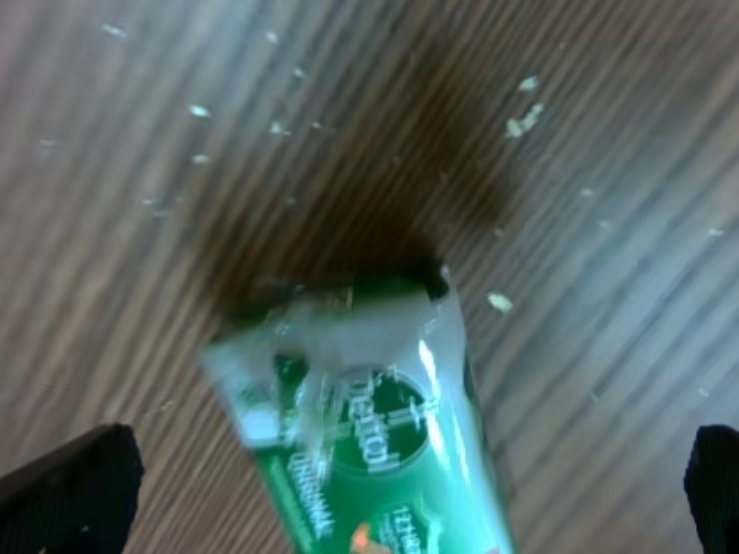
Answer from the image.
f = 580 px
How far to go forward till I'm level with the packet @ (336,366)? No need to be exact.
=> Close to 3 centimeters.
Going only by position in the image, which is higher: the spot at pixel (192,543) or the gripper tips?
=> The gripper tips are higher in the image.
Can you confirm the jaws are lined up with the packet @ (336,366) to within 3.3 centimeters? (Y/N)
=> Y
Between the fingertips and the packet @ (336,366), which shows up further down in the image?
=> The fingertips are further down in the image.
